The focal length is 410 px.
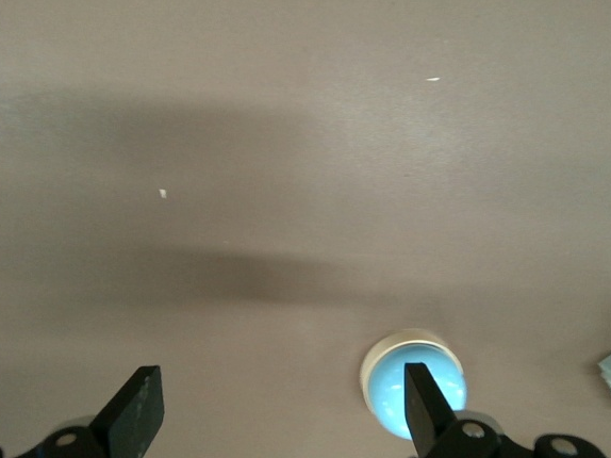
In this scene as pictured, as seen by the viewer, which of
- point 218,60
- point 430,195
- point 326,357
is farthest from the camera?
point 326,357

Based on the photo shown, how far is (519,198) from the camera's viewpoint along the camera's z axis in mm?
245

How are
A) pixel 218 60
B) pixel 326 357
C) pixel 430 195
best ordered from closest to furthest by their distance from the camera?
pixel 218 60 → pixel 430 195 → pixel 326 357

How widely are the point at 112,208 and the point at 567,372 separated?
1.011ft

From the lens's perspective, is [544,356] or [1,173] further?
[544,356]

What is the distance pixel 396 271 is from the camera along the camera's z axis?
0.253 m

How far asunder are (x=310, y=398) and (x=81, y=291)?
6.23 inches

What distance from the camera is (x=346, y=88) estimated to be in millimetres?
228

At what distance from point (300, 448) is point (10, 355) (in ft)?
0.638

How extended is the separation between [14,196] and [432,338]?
0.264m

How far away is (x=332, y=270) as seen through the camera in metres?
0.251

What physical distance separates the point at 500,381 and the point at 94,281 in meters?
0.267

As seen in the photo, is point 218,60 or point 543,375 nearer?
point 218,60

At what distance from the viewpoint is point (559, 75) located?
22.9 cm

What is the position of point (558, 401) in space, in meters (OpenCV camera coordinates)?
(0.171, 0.116, 0.277)

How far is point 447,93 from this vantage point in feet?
0.754

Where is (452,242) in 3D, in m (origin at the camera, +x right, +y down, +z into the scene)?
(0.090, 0.008, 0.250)

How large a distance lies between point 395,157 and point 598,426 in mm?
237

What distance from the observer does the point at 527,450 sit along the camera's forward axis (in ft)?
0.339

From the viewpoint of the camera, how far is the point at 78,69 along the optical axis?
0.221 meters

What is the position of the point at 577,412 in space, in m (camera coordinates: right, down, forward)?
(0.186, 0.125, 0.279)

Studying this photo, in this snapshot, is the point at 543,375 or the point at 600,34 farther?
the point at 543,375

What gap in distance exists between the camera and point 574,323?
0.264 metres
